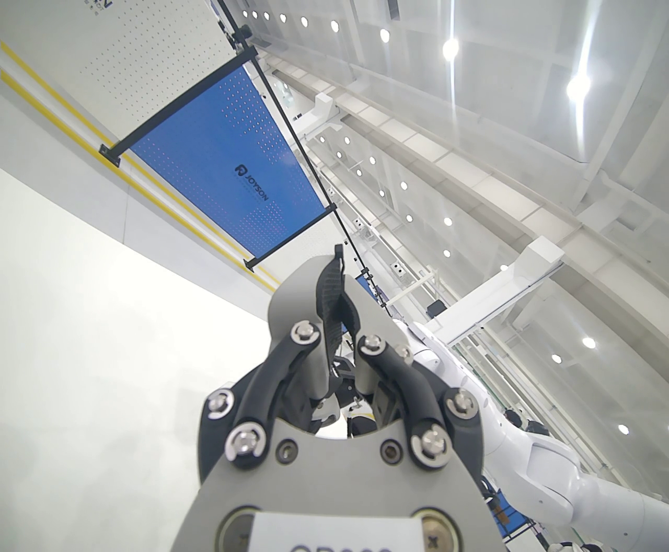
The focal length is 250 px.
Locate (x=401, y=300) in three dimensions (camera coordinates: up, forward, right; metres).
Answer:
(-0.573, 5.848, 1.446)

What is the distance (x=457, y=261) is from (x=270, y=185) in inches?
185.37

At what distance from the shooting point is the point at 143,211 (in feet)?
5.13

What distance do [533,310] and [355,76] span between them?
580.1 cm

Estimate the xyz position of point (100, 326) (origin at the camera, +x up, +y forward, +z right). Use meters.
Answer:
(-0.056, 0.261, -0.265)

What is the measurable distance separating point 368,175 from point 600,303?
5.05 metres

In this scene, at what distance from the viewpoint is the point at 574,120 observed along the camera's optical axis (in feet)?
8.00

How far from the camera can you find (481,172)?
3.85 meters

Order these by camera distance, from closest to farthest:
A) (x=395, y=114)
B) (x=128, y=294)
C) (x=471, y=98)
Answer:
(x=128, y=294) → (x=471, y=98) → (x=395, y=114)

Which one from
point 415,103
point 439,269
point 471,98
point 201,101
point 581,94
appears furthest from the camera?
point 439,269

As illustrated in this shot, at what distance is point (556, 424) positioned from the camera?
4.52 m

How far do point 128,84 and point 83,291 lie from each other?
1776 millimetres

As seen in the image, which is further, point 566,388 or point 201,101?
point 566,388

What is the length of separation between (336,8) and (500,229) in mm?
4869

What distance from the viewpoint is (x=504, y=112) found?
10.071 feet

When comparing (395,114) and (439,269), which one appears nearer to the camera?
(395,114)

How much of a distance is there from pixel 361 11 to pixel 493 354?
6939 mm

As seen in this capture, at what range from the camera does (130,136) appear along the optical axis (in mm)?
1462

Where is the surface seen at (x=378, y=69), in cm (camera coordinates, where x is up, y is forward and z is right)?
(379.7, 442.2, 70.1)

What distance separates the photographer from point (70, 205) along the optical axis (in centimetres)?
104.7

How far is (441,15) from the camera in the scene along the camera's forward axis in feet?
9.42

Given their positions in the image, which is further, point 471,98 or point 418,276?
point 418,276

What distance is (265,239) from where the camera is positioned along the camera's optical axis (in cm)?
259.3
